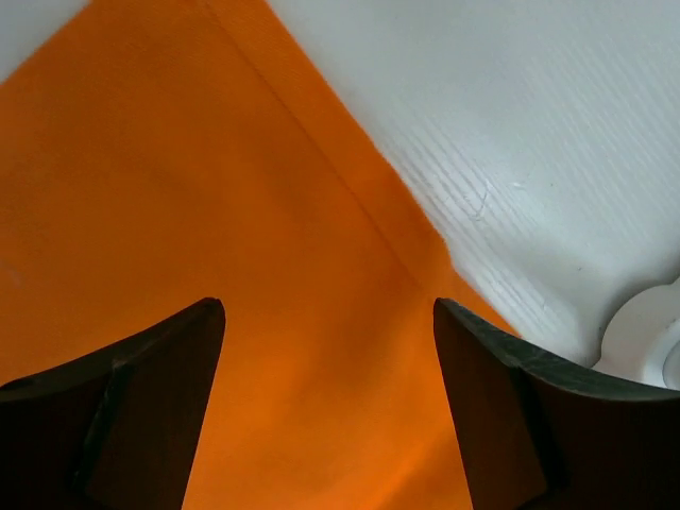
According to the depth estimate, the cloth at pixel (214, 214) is 18cm from the camera.
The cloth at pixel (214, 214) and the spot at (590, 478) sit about 16cm from each other.
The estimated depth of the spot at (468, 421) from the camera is 11cm.
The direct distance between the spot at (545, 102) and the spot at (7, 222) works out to 24cm.
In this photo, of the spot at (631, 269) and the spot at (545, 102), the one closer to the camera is the spot at (545, 102).
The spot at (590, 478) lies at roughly 6cm from the camera.
